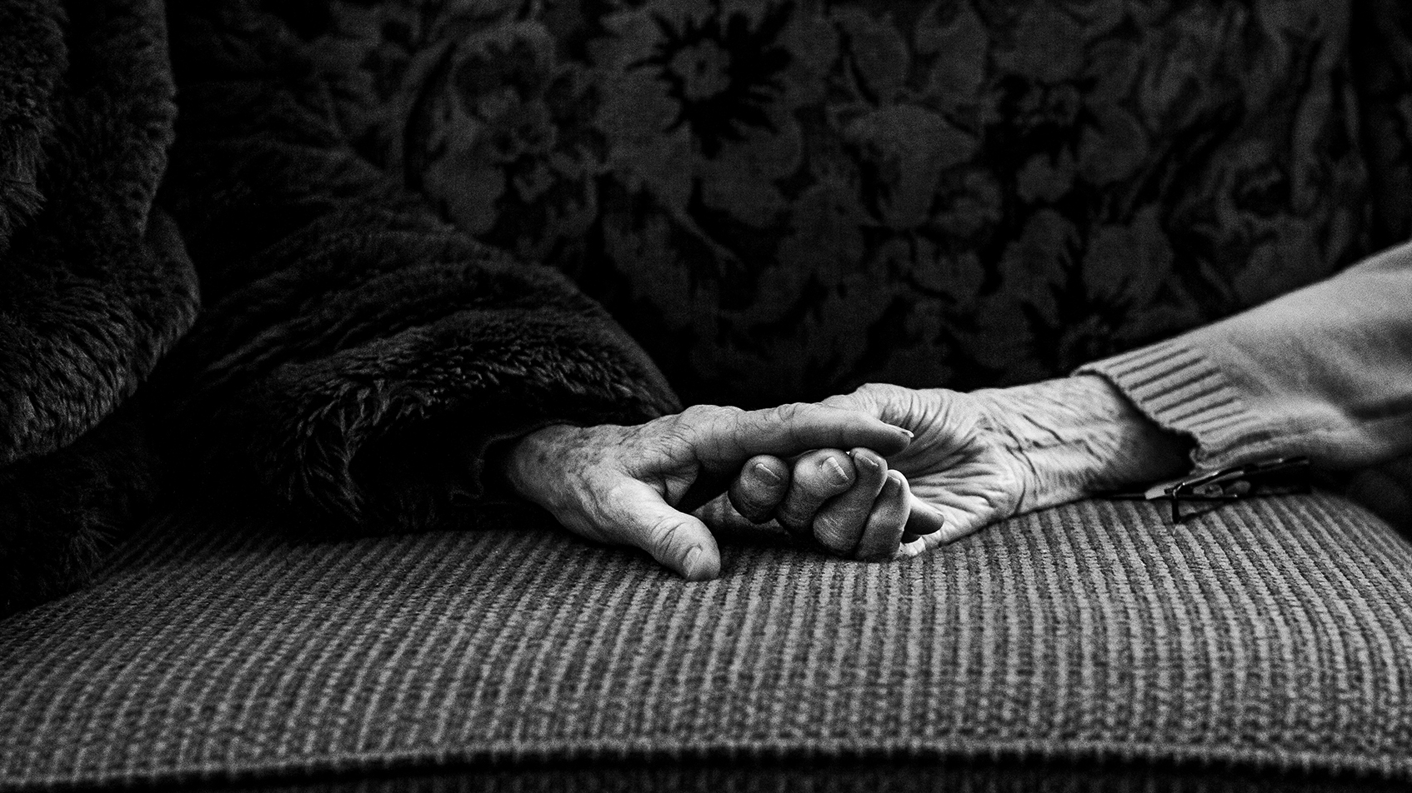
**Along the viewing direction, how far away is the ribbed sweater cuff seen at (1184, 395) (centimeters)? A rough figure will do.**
Maybe 105 centimeters.

